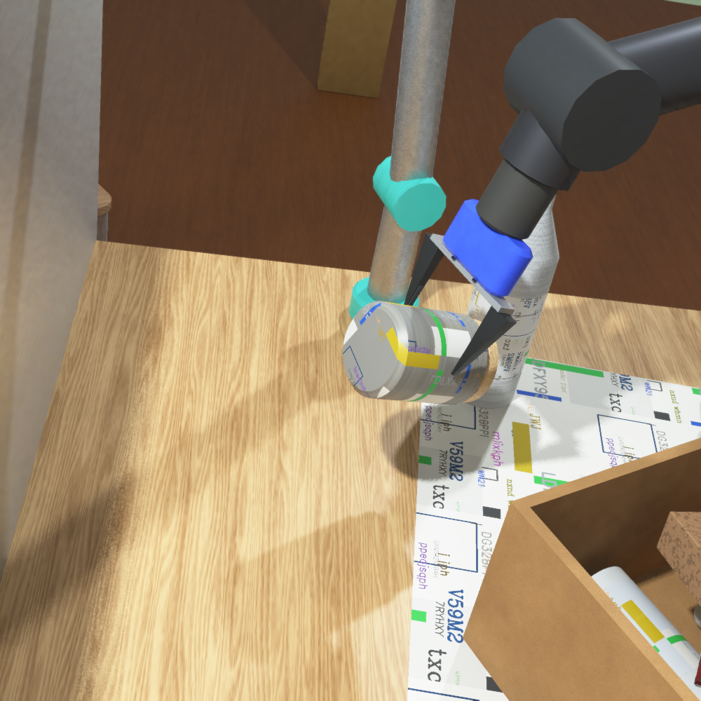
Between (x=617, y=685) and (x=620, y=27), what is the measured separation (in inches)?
181.50

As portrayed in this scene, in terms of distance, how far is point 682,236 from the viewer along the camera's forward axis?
3.49 meters

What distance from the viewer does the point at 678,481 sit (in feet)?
3.16

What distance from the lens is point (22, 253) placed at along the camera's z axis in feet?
2.83

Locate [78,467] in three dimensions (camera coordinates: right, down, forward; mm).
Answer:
(-258, 111, 1045)

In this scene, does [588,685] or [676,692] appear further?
[588,685]

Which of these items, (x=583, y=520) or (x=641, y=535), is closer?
(x=583, y=520)

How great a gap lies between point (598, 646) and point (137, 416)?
52.7 cm

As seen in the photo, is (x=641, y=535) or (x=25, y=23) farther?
(x=641, y=535)

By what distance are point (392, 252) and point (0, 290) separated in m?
0.54

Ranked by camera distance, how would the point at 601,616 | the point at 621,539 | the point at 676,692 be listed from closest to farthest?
the point at 676,692 < the point at 601,616 < the point at 621,539

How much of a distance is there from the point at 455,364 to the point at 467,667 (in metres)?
0.26

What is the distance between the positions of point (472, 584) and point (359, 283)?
0.43 metres

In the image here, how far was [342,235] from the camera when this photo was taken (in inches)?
124.68

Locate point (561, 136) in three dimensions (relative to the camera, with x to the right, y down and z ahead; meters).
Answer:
(0.162, -0.164, 0.842)

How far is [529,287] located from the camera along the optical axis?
3.663 feet

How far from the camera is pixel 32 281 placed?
0.92 metres

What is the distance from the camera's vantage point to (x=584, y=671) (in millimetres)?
819

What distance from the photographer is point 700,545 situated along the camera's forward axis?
871 mm

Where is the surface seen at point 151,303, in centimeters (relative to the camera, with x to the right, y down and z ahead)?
(-23.0, -5.5, 126.8)

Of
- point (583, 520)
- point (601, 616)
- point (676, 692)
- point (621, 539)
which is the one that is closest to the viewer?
point (676, 692)

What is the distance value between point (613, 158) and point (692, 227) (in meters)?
2.83

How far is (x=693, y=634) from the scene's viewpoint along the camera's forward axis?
100.1 centimetres
